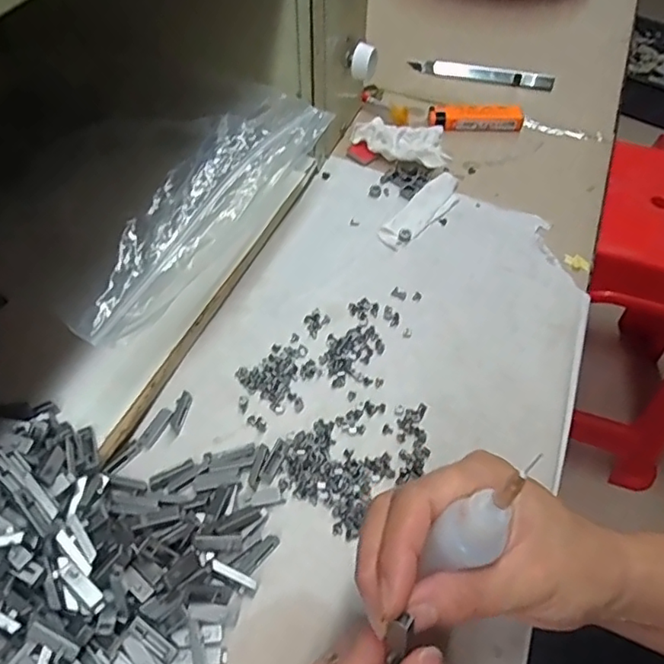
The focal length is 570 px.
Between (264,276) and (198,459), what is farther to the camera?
(264,276)

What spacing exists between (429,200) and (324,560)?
27.5 centimetres

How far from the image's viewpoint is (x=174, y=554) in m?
0.269

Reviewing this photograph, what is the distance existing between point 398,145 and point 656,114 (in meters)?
1.633

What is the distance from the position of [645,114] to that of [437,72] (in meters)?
1.508

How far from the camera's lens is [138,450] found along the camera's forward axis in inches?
12.38

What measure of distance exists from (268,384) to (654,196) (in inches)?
28.58

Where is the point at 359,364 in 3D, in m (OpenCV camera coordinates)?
(0.017, 0.020, 0.353)

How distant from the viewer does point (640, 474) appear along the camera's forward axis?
102.8 cm

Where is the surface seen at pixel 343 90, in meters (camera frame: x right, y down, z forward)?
(0.010, -0.216, 0.514)

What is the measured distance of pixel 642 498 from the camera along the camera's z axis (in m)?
1.152

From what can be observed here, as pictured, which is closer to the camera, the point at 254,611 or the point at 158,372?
the point at 254,611

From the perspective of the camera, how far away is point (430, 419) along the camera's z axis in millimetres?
329

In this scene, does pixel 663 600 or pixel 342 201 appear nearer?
pixel 663 600

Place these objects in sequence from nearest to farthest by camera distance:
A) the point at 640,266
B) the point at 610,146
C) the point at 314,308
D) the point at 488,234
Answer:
the point at 314,308 → the point at 488,234 → the point at 610,146 → the point at 640,266

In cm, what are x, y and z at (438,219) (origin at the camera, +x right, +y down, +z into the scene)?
(8.0, -8.4, 43.0)

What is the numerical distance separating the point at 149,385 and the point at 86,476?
0.059m

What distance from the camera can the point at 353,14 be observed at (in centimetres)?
43.0

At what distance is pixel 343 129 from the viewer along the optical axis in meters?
0.495

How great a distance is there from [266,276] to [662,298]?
61.6cm

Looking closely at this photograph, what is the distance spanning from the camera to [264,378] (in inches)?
13.57

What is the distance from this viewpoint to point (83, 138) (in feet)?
1.271

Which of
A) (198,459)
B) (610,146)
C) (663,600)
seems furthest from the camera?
(610,146)
